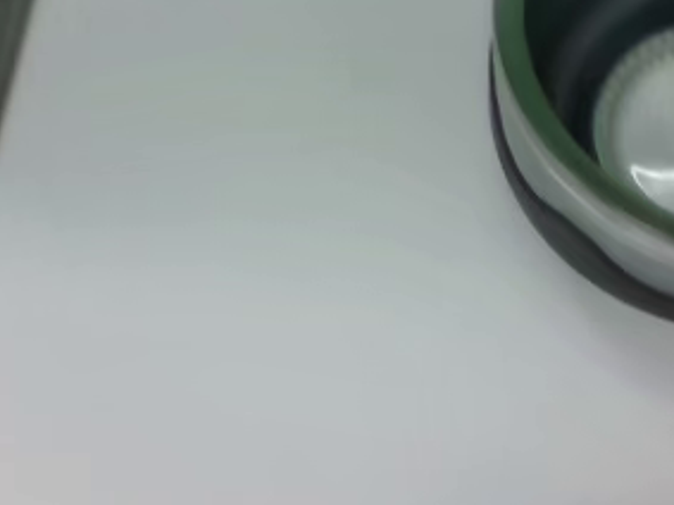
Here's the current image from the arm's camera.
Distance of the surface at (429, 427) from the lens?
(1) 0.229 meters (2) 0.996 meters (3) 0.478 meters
1
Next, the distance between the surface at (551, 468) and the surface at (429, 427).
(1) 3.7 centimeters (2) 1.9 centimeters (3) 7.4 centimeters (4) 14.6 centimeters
2
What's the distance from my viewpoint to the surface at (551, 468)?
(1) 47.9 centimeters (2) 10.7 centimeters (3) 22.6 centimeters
3
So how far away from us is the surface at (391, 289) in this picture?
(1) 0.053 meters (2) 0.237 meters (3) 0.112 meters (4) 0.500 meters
2
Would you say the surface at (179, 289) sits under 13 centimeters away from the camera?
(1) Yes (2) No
2
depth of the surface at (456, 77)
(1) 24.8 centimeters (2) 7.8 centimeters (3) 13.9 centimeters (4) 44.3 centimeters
1
